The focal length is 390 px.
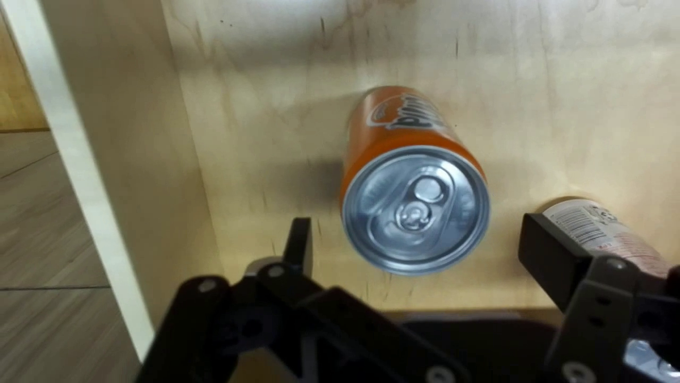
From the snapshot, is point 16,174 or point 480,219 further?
point 16,174

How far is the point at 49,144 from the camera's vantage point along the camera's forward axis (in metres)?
0.795

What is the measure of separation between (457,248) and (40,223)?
0.529 meters

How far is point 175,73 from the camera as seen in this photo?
0.735ft

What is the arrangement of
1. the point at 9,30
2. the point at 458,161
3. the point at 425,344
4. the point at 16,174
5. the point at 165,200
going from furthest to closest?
1. the point at 9,30
2. the point at 16,174
3. the point at 165,200
4. the point at 458,161
5. the point at 425,344

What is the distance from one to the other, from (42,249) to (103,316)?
16.8 centimetres

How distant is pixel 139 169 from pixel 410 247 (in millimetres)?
132

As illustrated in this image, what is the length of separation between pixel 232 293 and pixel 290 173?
149mm

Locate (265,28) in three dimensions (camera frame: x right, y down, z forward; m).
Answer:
(-0.043, -0.088, 0.215)

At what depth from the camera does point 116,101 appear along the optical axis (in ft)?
0.556

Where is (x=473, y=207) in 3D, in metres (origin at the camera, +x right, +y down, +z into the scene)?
(0.048, 0.008, 0.144)

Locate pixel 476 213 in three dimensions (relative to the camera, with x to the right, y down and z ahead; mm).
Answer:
(50, 10, 145)

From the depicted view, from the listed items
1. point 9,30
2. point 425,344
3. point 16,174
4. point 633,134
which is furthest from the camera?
point 9,30

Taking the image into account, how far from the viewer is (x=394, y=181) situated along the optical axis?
141 millimetres

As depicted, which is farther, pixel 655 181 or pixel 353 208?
pixel 655 181

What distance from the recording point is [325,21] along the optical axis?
0.212 metres

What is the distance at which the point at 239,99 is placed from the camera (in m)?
0.233

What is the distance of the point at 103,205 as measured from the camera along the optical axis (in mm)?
162

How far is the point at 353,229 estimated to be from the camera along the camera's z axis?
0.149m

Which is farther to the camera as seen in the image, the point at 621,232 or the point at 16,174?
the point at 16,174

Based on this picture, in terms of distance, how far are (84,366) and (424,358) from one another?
0.296m

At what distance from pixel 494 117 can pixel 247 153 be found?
0.503 ft

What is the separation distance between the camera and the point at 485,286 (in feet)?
0.928
